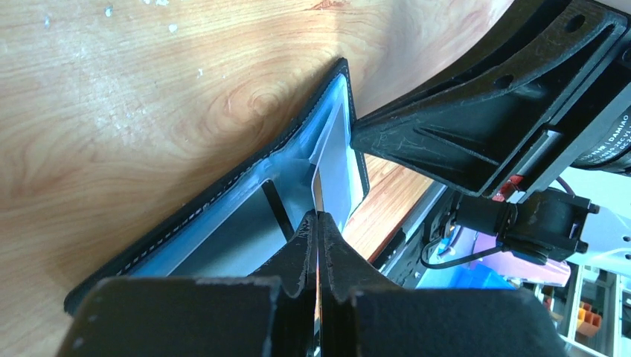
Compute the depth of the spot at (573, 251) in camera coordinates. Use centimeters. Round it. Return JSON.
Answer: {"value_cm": 34}
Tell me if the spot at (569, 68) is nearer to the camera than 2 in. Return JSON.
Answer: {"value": false}
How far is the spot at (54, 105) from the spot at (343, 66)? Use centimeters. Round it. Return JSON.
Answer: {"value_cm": 13}
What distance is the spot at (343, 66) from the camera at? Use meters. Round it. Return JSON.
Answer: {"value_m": 0.17}
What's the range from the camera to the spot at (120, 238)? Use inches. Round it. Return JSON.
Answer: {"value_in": 4}
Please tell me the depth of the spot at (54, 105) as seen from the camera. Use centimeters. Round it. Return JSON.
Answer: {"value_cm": 8}
